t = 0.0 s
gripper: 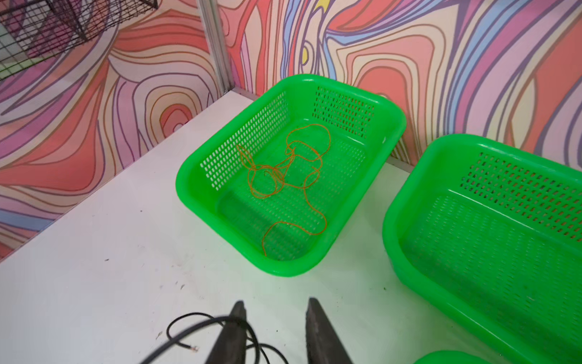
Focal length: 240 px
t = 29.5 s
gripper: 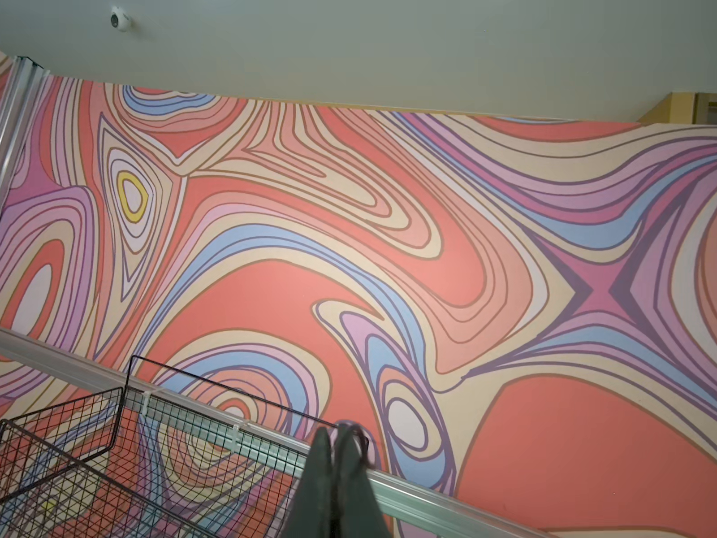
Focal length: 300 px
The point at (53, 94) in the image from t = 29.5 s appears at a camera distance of 0.557m.
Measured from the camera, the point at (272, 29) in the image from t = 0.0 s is 0.525m away.
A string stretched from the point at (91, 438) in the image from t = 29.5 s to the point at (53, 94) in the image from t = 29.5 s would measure 0.639m.
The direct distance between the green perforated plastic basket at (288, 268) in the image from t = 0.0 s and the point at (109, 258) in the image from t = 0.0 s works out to 0.334m.
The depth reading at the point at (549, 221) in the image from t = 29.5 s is 0.432m.
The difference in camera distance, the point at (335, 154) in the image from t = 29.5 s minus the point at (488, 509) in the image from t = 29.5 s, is 0.100m.
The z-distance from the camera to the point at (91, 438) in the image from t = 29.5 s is 0.462m.
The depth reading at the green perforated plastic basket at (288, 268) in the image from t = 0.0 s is 0.288m.
